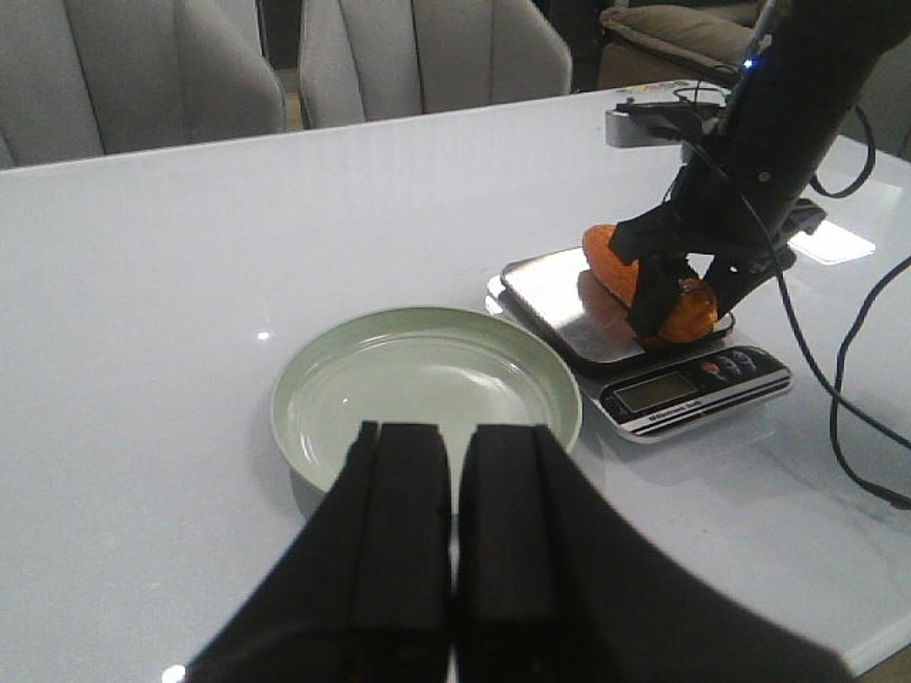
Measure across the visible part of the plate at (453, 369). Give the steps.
Physical size ~ 19.5 cm
Edge pixels: (274, 387), (580, 420)
Size in pixels = sqrt((580 - 274)**2 + (420 - 387)**2) = 308 px
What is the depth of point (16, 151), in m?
0.97
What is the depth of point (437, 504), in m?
0.09
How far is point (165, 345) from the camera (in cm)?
53.0
